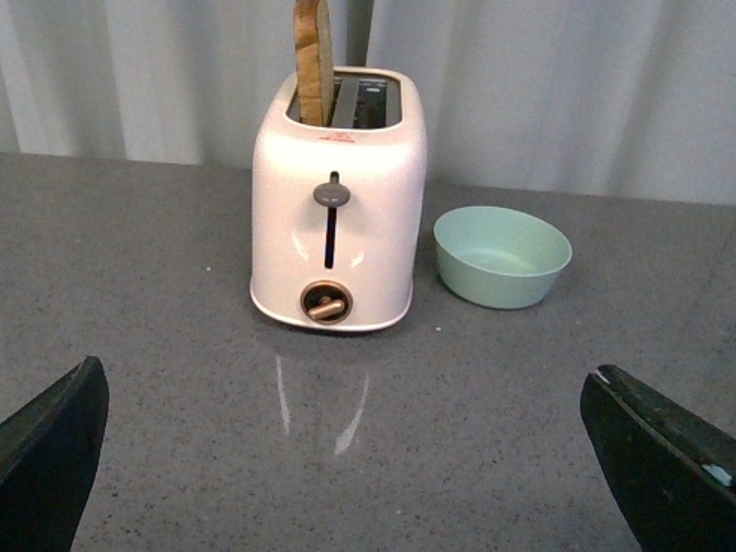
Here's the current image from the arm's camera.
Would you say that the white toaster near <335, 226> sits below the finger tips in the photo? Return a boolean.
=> False.
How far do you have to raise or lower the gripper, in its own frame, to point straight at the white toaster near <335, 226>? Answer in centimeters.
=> It's 12.0 centimeters down in the gripper's frame.
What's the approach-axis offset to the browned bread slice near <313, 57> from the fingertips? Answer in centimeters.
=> Still 38.2 centimeters.
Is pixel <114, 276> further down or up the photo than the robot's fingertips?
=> In the photo, pixel <114, 276> appears further up.
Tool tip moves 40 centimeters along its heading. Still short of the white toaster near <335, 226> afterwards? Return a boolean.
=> false
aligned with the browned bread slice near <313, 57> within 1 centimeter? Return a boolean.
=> false
